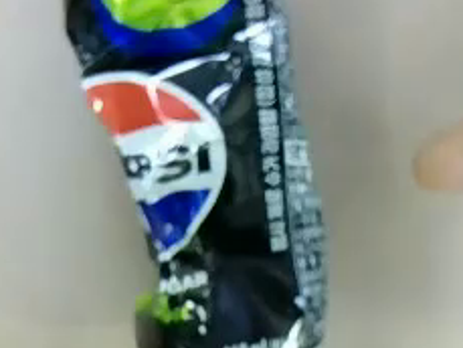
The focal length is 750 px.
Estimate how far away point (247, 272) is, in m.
0.176
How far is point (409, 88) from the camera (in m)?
0.218
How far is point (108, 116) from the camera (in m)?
0.166
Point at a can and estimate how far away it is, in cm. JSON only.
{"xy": [174, 19], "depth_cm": 15.6}
